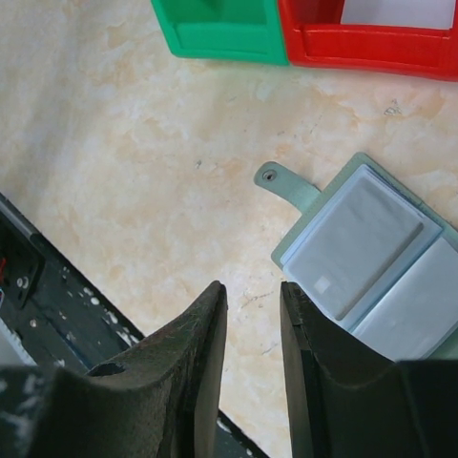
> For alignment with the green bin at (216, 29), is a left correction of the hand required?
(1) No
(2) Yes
2
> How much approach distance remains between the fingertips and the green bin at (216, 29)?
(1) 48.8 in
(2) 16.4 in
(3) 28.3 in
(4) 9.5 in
4
